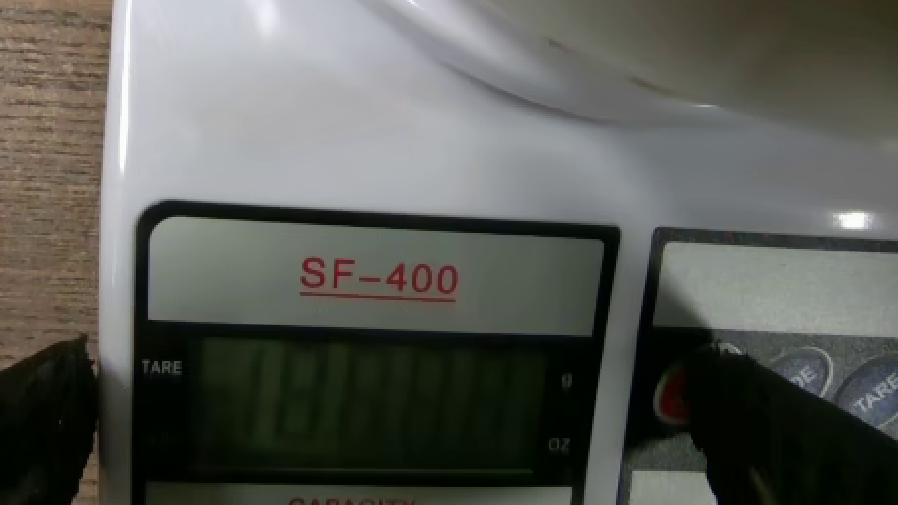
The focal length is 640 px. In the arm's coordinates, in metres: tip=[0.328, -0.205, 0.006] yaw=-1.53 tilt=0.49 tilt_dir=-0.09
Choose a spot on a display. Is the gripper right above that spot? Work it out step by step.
Display: at (370, 395)
Going straight down, the gripper lands at: (401, 384)
Offset right in the image ≈ -0.005 m
Offset up in the image ≈ -0.001 m
Image right, in the arm's axes = (cos(yaw), sin(yaw)) = (cos(-1.53), sin(-1.53)) = (0.041, -0.999)
Image up, in the arm's axes = (-sin(yaw), cos(yaw)) = (0.999, 0.041)
Move = offset right * image right + offset up * image up = -0.005 * (0.041, -0.999) + (-0.001) * (0.999, 0.041) = (-0.001, 0.005) m
New position = tip + move = (0.328, -0.205) + (-0.001, 0.005) = (0.327, -0.200) m
Distance to move = sqrt((-0.001)^2 + 0.005^2) = 0.005 m
Lined up (within 0.02 m)? 0.005 < 0.02, so yes
